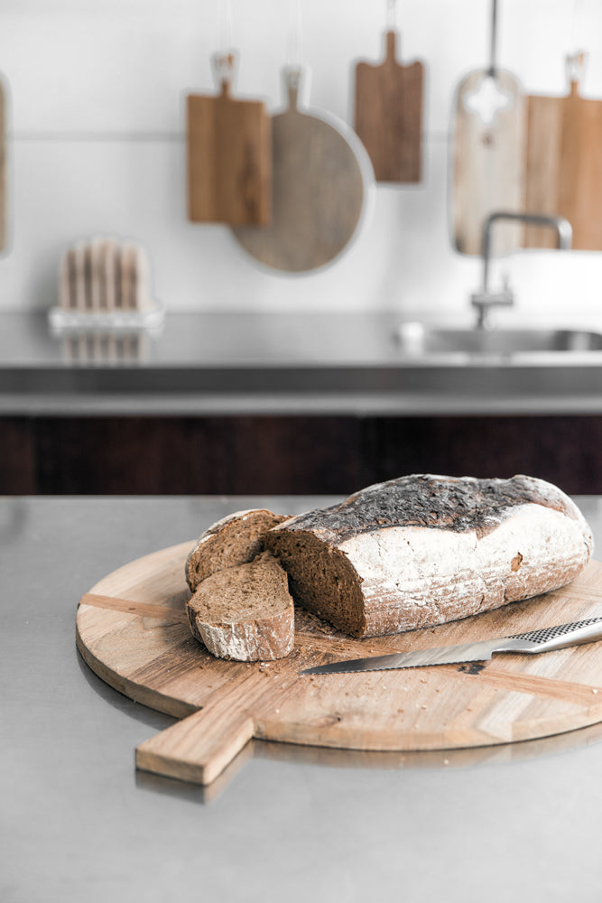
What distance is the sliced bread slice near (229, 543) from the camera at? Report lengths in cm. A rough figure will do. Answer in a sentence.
Relative to the camera, the sliced bread slice near (229, 543) sits at a depth of 110 cm.
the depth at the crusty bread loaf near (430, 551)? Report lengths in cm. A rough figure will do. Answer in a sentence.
The estimated depth of the crusty bread loaf near (430, 551) from the camera is 105 cm.
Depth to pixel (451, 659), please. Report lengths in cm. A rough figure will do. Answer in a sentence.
The estimated depth of pixel (451, 659) from the camera is 99 cm.
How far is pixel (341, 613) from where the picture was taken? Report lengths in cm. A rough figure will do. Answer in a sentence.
In this image, the depth of pixel (341, 613) is roughly 104 cm.
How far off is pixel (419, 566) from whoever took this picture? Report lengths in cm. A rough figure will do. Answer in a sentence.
Pixel (419, 566) sits 105 cm from the camera.
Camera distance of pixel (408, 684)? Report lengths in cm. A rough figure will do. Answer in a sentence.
Looking through the camera, pixel (408, 684) is about 97 cm away.
